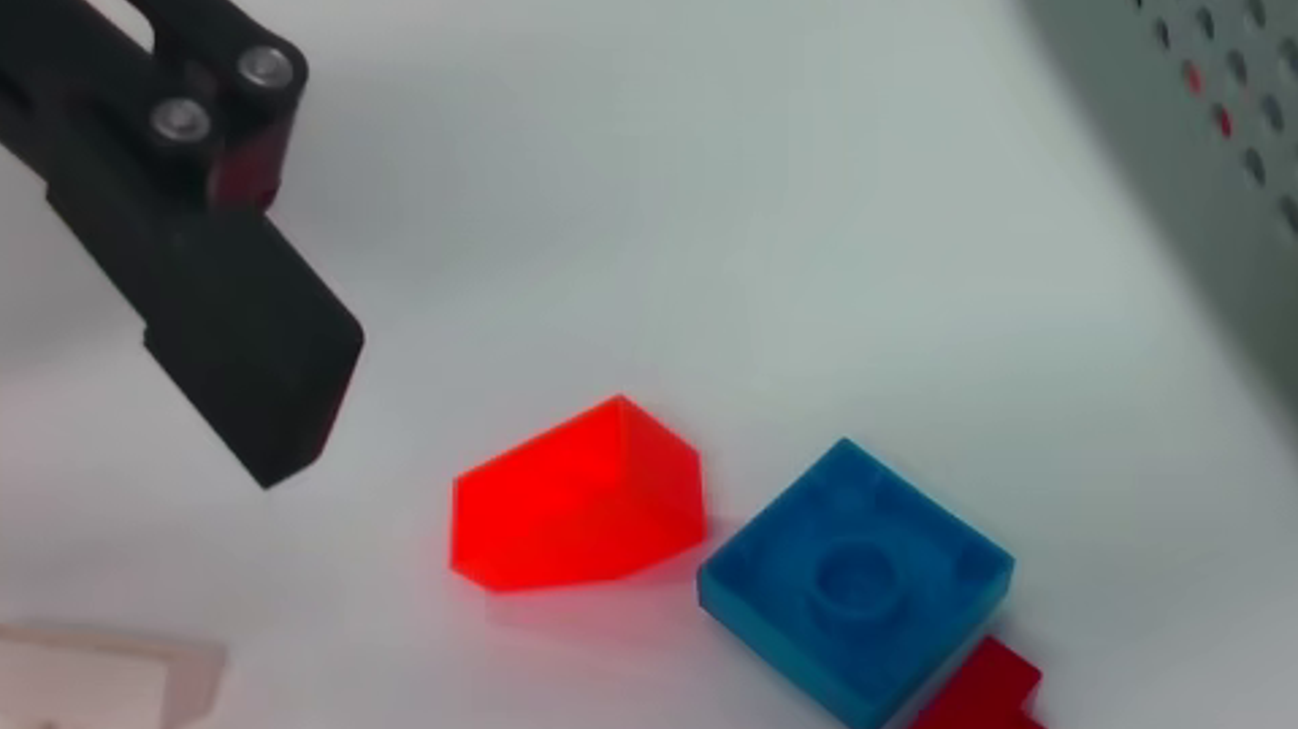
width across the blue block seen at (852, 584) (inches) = 1.3
